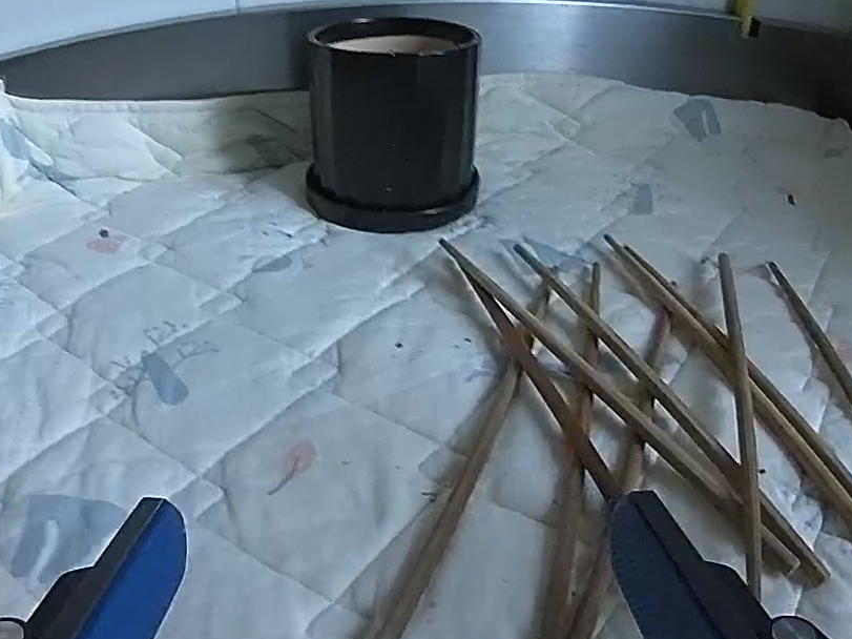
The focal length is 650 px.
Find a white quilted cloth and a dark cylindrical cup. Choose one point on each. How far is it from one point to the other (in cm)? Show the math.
White quilted cloth: pixel (141, 313), depth ≈ 32.4 cm
Dark cylindrical cup: pixel (392, 105), depth ≈ 34.6 cm
Offset across the image ≈ 17.6 cm
Depth offset = 34.6 - 32.4 = 2.2 cm
Straight-line distance = √(offset across the image² + depth offset²) = √(17.6² + 2.2²) = 17.7 cm
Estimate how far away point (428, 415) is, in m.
0.270
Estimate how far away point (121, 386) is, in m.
0.281
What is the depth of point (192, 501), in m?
0.232
